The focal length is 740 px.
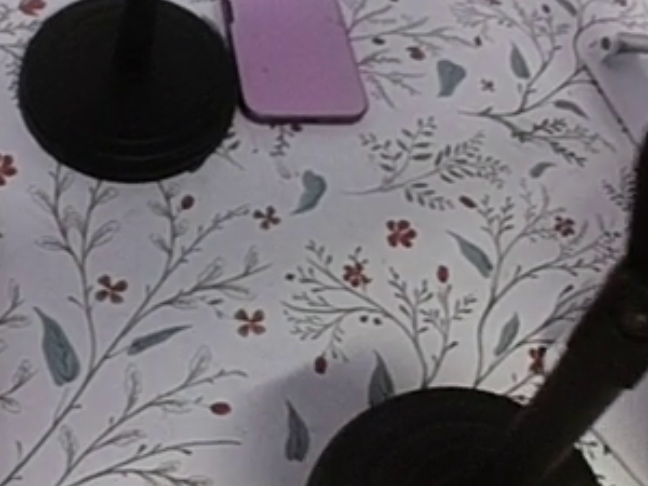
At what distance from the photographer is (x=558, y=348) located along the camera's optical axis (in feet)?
1.164

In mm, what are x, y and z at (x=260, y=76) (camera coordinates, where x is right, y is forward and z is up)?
(-34, 380, 87)

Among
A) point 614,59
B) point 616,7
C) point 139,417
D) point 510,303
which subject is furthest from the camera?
point 616,7

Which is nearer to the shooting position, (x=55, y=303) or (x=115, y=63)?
(x=55, y=303)

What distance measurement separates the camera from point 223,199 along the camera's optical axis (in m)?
0.348

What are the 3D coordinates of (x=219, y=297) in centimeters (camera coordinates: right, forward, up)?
(-4.6, 32.4, -2.4)

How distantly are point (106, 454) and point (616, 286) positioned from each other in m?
0.215

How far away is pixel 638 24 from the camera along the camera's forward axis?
53.3 cm

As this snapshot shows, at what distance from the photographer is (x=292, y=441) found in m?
0.304

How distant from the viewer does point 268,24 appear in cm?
40.0

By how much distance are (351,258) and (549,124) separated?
174mm

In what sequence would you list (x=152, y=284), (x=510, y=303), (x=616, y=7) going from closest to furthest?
(x=152, y=284), (x=510, y=303), (x=616, y=7)

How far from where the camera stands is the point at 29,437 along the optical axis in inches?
10.66

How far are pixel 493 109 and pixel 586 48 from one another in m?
0.121

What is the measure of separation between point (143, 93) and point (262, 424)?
164 mm

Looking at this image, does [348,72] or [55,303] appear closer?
[55,303]

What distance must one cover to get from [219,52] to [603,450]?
0.283 m

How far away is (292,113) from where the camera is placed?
14.79 inches

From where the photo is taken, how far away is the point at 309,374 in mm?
320

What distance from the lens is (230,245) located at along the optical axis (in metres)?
0.338

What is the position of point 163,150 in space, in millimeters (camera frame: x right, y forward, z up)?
(-75, 335, 42)

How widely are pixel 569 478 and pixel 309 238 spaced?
0.164m

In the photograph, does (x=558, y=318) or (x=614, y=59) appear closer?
(x=558, y=318)
